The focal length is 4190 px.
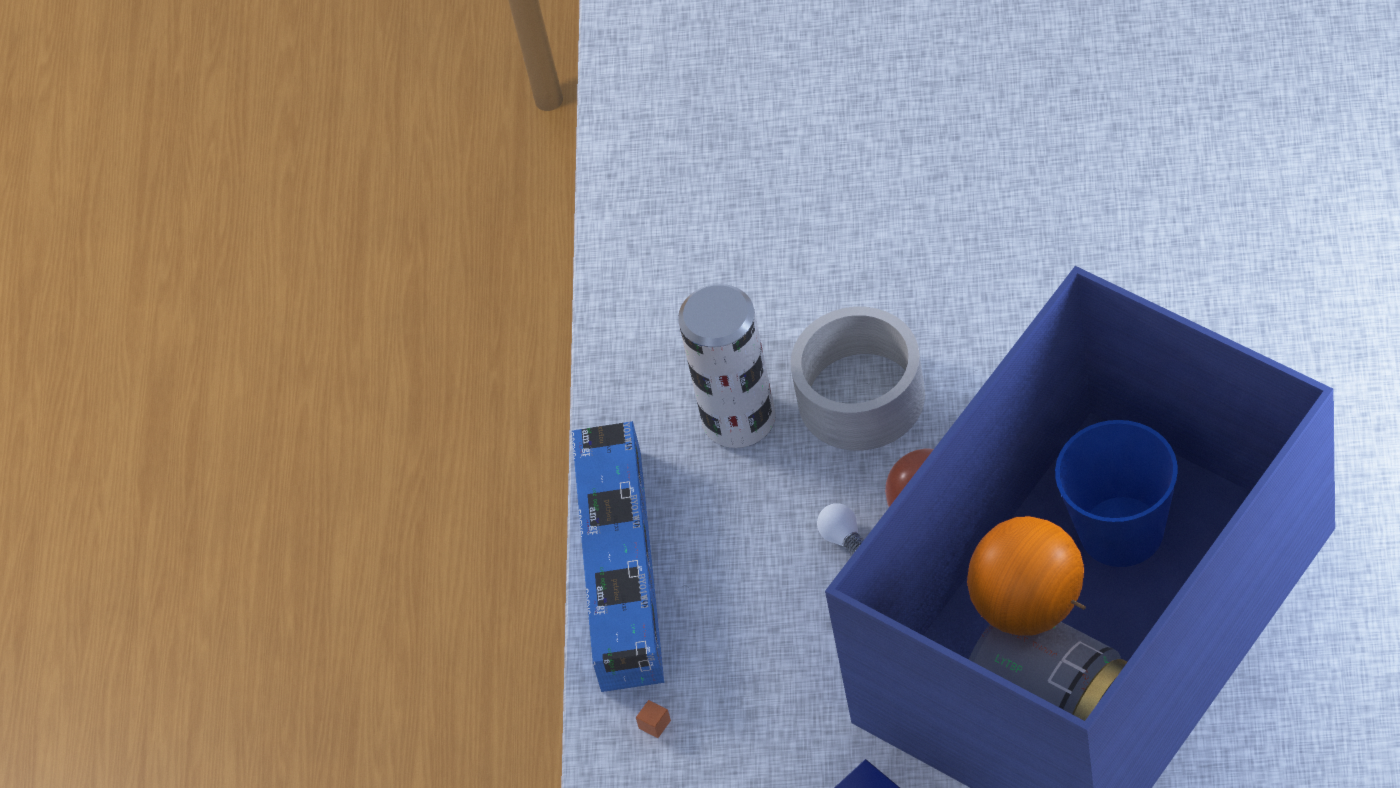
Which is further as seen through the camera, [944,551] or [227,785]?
[227,785]

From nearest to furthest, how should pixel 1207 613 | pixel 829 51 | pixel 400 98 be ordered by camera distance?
pixel 1207 613 < pixel 829 51 < pixel 400 98

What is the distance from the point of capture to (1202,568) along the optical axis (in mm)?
2679

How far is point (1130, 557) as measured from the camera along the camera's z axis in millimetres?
2870

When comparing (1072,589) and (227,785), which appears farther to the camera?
(227,785)

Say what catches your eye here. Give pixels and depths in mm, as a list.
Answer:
- bulb [839,526]: 2908 mm

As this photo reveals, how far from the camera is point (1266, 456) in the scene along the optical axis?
2855mm

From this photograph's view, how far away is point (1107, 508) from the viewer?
2.91m

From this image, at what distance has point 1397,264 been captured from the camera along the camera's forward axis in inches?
118.16

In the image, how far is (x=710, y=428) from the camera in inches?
117.02

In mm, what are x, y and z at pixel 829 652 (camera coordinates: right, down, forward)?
(89, 177, 2879)

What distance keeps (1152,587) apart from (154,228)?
58.84 inches

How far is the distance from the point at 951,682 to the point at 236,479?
1.34m

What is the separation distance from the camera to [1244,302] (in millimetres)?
3000

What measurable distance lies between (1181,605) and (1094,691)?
0.10 metres

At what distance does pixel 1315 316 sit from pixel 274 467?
1.24 meters

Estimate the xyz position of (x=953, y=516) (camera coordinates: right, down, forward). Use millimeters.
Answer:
(171, 83, 2826)

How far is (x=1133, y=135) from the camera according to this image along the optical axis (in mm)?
3098
